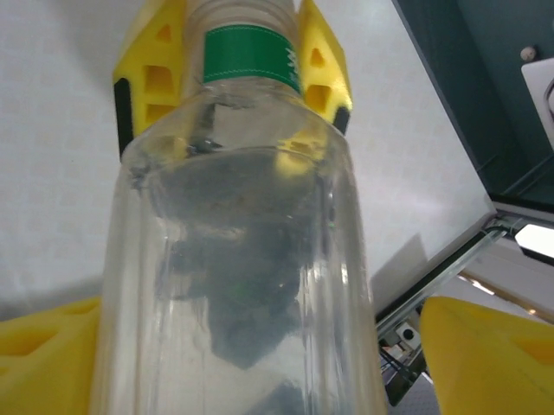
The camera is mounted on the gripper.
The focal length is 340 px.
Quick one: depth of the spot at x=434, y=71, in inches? 110.9
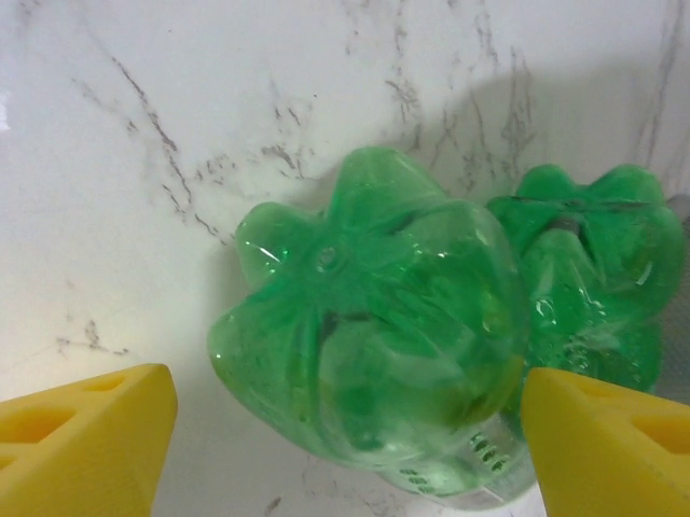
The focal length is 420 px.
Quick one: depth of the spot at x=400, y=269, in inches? 3.5
